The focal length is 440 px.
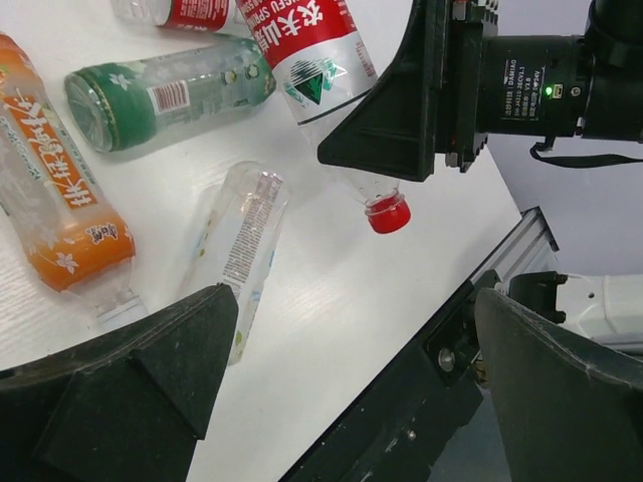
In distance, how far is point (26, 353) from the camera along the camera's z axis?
12.95 inches

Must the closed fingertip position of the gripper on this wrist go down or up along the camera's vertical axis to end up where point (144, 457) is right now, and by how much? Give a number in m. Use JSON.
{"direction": "down", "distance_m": 0.027}

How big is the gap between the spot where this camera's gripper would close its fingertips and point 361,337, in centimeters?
35.3

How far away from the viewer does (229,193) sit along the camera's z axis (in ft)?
1.282

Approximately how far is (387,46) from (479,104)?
44.2cm

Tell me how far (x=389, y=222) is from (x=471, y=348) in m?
0.338

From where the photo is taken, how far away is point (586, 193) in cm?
70.7

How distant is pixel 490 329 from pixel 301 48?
0.683ft

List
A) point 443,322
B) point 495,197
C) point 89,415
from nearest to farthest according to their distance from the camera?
1. point 89,415
2. point 443,322
3. point 495,197

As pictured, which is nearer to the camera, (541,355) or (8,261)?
(541,355)

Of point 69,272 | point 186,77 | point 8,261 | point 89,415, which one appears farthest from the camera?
point 186,77

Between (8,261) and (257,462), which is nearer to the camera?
(8,261)

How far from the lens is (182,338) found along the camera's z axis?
4.40 inches

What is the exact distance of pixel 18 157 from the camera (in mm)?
301

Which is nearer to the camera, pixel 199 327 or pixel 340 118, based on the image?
pixel 199 327

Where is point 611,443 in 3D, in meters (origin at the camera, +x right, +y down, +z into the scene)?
(0.043, 0.030, 0.060)

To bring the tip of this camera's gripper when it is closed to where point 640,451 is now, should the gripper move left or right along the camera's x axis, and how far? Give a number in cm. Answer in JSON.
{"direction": "right", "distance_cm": 3.1}

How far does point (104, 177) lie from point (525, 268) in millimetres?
625

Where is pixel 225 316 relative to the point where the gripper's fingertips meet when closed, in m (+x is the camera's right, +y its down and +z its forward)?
(-0.041, 0.006, -0.006)

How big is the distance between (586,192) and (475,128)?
1.945 ft

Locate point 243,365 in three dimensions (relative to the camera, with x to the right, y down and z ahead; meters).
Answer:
(-0.071, 0.115, 0.411)

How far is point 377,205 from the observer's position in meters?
0.315

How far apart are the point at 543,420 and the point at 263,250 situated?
31.3cm

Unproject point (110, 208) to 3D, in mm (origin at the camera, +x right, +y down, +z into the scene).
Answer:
(-151, -23, 330)

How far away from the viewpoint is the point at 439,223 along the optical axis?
609 millimetres

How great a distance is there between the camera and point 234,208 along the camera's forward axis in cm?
38.1

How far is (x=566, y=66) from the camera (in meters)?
0.217
